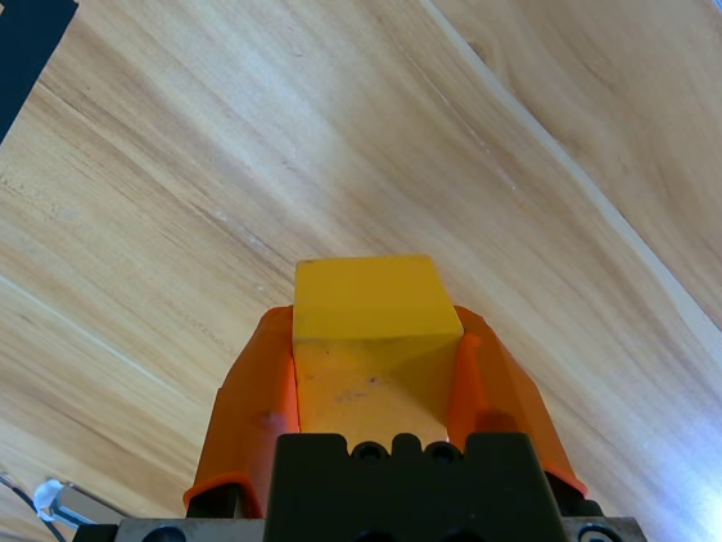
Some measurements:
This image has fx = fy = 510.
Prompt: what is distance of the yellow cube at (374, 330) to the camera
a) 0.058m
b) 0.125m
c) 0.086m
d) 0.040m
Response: b

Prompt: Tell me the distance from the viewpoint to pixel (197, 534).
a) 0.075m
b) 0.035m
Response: a

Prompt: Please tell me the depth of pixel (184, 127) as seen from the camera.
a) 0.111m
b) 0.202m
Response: b

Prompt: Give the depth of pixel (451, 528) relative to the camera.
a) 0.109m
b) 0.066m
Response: b

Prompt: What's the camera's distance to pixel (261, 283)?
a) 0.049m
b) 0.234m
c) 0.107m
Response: b

